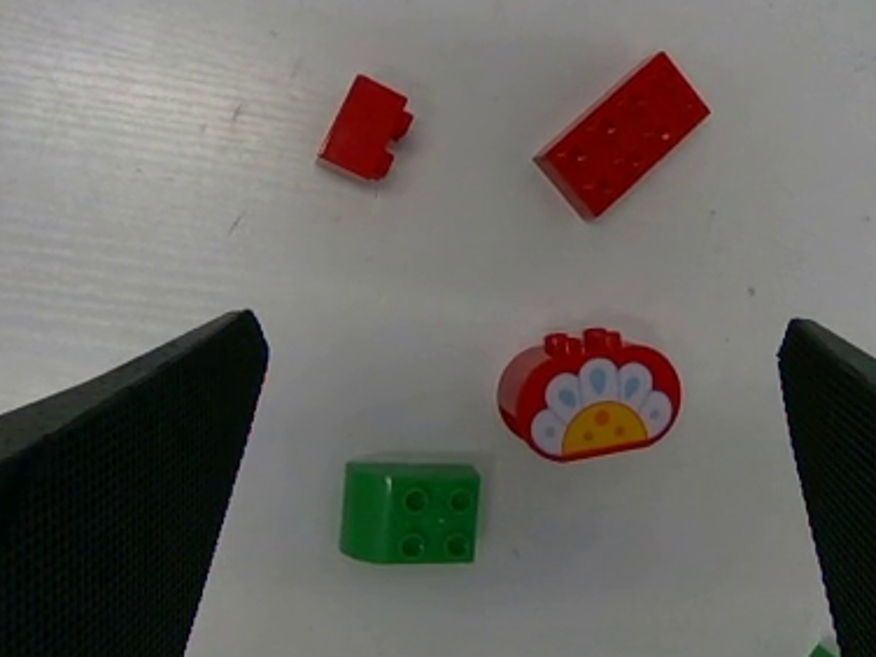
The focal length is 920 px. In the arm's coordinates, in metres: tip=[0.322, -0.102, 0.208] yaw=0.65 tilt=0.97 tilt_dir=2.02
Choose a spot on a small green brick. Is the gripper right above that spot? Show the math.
Small green brick: pixel (408, 513)
Where the gripper would land: (388, 298)
Error right in the image ≈ 0.007 m
Error up in the image ≈ -0.075 m
Image right, in the arm's axes = (cos(yaw), sin(yaw)) = (cos(0.65), sin(0.65)) = (0.796, 0.605)
Image up, in the arm's axes = (-sin(yaw), cos(yaw)) = (-0.605, 0.796)
Move = error right · image right + error up · image up = 0.007 · (0.796, 0.605) + (-0.075) · (-0.605, 0.796) = (0.051, -0.055) m
Goal = tip + move = (0.322, -0.102) + (0.051, -0.055) = (0.373, -0.157) m
Distance to move = √(0.051² + (-0.055)²) = 0.075 m
Lined up (within 0.02 m)? 0.075 ≥ 0.02, so no
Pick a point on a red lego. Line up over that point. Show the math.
Red lego: pixel (641, 122)
Where the gripper would land: (388, 298)
Error right in the image ≈ 0.091 m
Error up in the image ≈ 0.068 m
Image right, in the arm's axes = (cos(yaw), sin(yaw)) = (cos(0.65), sin(0.65)) = (0.796, 0.605)
Image up, in the arm's axes = (-sin(yaw), cos(yaw)) = (-0.605, 0.796)
Move = error right · image right + error up · image up = 0.091 · (0.796, 0.605) + 0.068 · (-0.605, 0.796) = (0.031, 0.109) m
Goal = tip + move = (0.322, -0.102) + (0.031, 0.109) = (0.353, 0.007) m
Distance to move = √(0.031² + 0.109²) = 0.113 m
Lined up before moving (within 0.02 m)? 0.113 ≥ 0.02, so no
